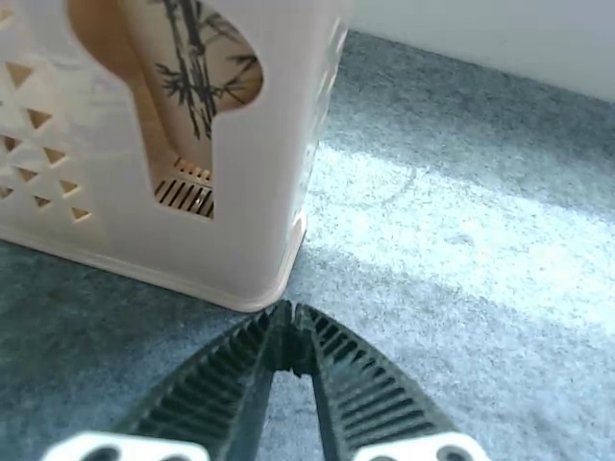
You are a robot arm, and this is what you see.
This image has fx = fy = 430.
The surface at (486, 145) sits 30.4 cm from the camera.
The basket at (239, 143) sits 12.0 cm from the camera.
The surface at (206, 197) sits 14.9 cm from the camera.
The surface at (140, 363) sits 17.0 cm from the camera.
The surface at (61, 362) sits 16.5 cm from the camera.
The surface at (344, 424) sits 8.1 cm from the camera.
